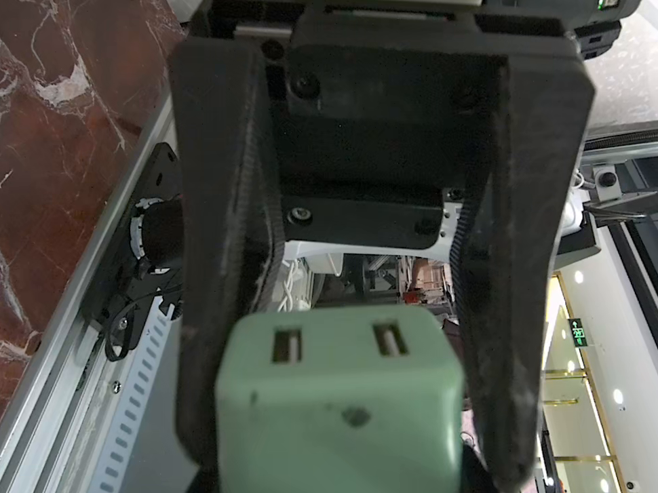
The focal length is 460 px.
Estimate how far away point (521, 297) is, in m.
0.083
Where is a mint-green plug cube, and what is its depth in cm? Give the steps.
Position in the image: (339, 452)
Opposite edges: (218, 461), (460, 461)
Size in the image = 460 − 218 = 242 px
Real size ≈ 3.8 cm
Depth = focal length × real size / size in the image = 460 × 3.8 / 242 = 7.2 cm
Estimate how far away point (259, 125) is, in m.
0.102
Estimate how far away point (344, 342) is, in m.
0.079
